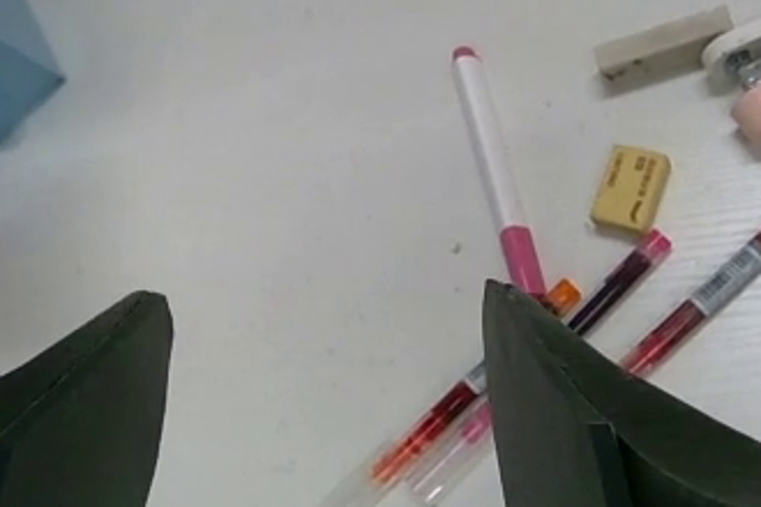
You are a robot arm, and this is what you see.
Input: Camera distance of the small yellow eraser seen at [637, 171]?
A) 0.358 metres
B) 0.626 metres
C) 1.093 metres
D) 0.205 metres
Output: A
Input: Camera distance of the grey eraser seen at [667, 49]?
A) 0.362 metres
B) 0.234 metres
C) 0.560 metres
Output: A
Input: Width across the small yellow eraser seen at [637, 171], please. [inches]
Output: 0.9 inches.
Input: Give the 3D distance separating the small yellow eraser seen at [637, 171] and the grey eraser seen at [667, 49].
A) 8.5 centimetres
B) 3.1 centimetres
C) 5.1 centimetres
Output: C
